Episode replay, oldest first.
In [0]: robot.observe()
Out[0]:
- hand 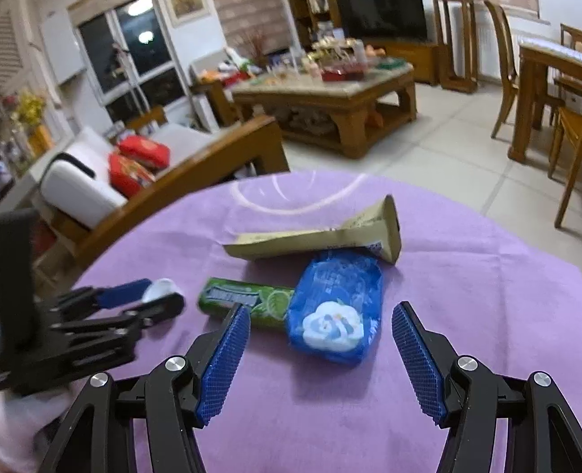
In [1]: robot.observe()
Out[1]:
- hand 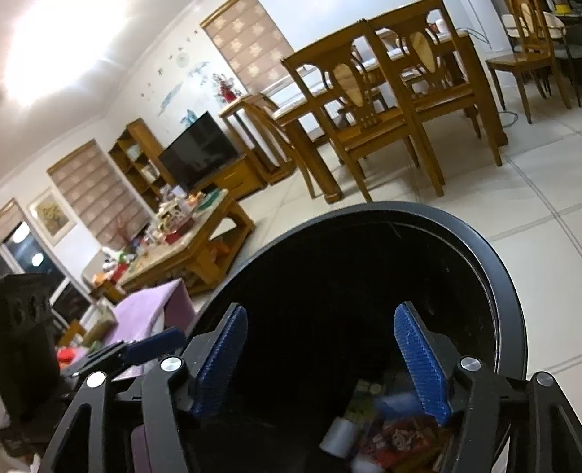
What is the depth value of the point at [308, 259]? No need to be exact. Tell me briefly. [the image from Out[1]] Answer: It's 27 centimeters away.
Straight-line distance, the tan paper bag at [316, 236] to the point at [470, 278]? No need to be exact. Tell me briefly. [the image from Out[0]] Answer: Somewhere around 11 centimeters.
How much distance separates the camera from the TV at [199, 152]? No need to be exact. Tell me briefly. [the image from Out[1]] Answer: It's 345 centimeters away.
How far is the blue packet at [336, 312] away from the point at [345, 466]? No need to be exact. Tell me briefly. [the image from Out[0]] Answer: That's roughly 9 centimeters.
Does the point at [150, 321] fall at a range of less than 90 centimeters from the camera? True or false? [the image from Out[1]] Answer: true
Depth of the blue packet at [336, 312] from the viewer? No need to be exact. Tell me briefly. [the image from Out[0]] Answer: It's roughly 15 centimeters from the lens.
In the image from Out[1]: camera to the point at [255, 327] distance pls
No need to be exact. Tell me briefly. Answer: Somewhere near 28 centimeters.
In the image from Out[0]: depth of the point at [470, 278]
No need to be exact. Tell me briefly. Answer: It's roughly 16 centimeters from the lens.
